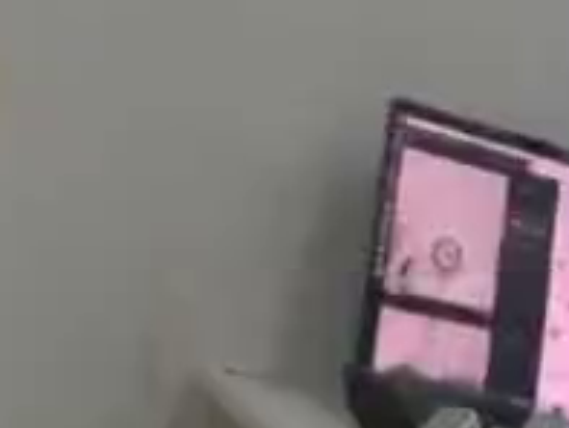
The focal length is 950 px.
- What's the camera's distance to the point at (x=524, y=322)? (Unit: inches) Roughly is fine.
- Roughly 33 in.
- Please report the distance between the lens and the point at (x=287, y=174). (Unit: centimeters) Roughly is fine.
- It's about 82 cm away.
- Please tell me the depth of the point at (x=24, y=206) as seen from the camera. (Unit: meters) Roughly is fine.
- It's 0.72 m away.
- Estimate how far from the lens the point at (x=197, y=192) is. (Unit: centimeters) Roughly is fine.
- Around 78 cm.
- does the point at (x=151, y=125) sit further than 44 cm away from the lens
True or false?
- true
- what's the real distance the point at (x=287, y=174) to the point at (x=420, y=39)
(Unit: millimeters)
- Approximately 170 mm.
